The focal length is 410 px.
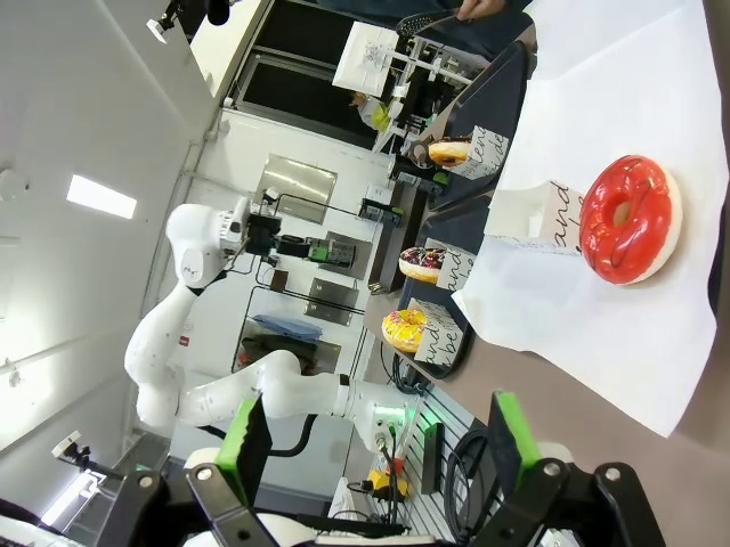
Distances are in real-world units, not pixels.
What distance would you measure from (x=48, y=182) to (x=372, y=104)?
2499 mm

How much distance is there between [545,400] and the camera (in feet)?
1.09

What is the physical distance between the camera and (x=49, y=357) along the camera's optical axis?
2445 millimetres

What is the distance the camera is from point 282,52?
416.4 cm

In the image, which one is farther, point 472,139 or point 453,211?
point 453,211

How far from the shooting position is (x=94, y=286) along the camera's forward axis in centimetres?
296.4

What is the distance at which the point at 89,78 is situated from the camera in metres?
2.14

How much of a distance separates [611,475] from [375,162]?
460.1cm

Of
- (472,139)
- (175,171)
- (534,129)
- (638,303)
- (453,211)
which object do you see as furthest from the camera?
(175,171)

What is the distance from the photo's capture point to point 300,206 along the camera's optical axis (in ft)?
14.70

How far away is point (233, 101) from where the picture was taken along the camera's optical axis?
428.4 cm

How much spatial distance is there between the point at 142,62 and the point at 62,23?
3.355 ft

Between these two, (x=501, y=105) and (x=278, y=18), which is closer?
(x=501, y=105)

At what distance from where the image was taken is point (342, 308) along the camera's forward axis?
4789 mm

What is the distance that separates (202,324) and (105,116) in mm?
2671

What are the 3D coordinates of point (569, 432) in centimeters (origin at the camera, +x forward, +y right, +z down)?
(28.7, 16.3, 12.0)

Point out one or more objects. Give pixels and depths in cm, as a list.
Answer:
- red-iced donut [629,220]: 22.4 cm

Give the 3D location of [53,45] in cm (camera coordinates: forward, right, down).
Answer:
(165.8, -188.3, -142.6)
